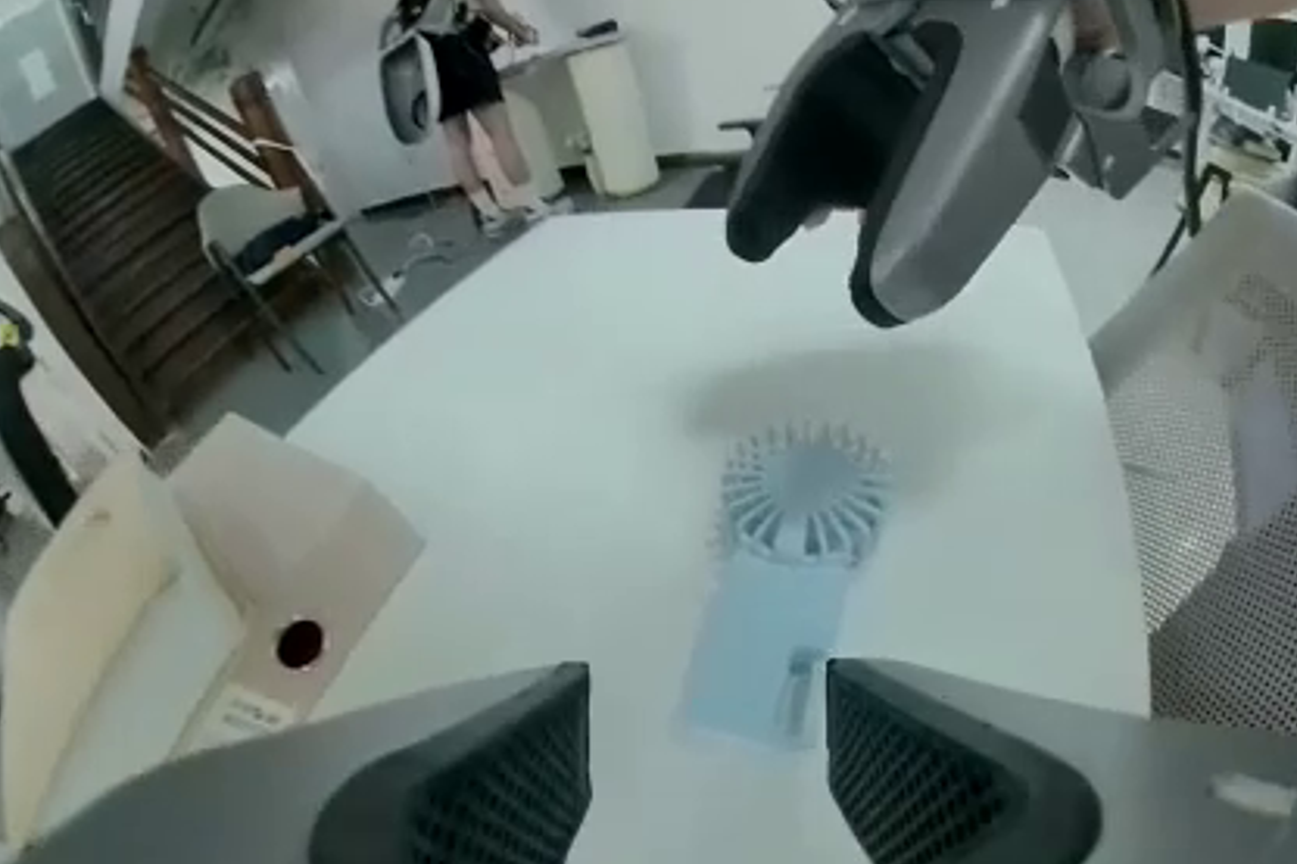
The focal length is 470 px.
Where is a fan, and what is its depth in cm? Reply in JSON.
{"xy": [777, 572], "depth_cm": 18.7}
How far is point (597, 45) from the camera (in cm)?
167.8
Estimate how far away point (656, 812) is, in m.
0.135
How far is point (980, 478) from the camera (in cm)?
20.6
